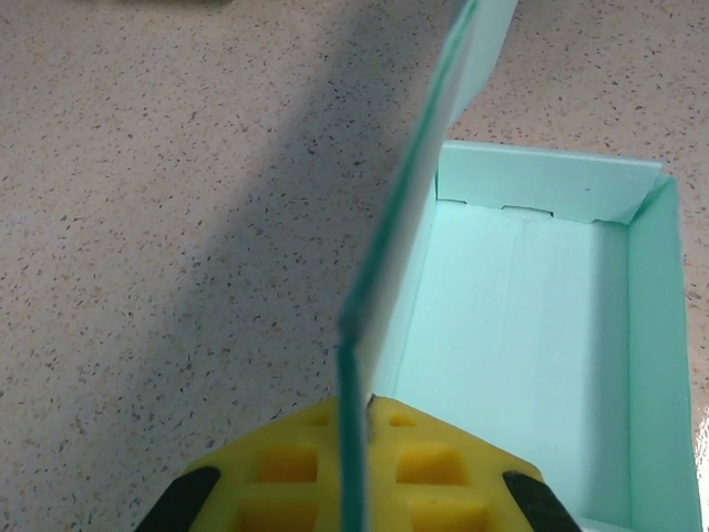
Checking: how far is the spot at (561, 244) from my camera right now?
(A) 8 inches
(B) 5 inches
A

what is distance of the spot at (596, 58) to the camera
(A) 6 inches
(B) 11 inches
B

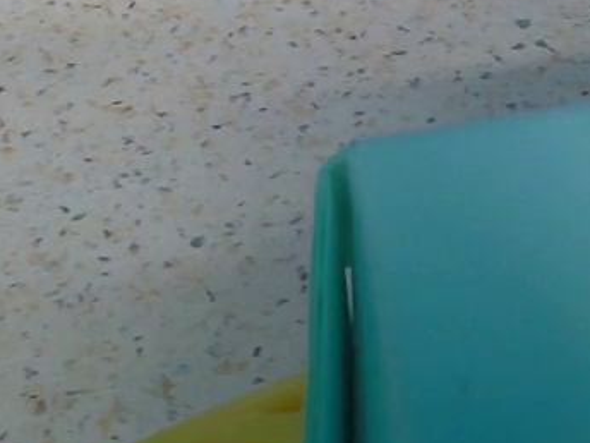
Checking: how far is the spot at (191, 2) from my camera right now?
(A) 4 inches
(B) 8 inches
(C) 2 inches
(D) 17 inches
B

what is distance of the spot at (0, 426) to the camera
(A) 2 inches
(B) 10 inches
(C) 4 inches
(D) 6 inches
D

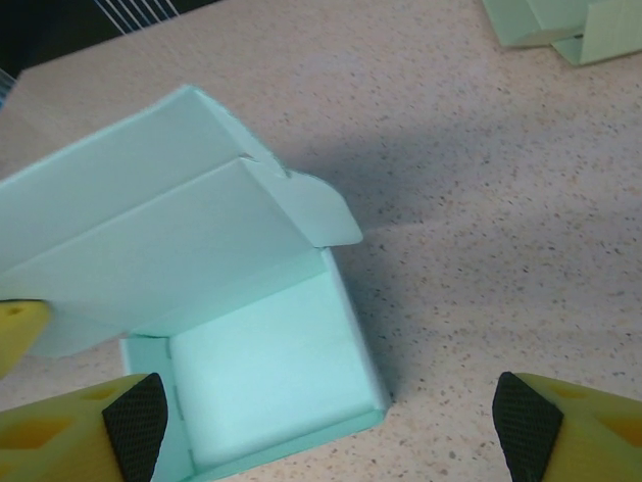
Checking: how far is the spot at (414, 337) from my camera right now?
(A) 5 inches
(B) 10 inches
B

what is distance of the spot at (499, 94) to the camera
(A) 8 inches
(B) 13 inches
B

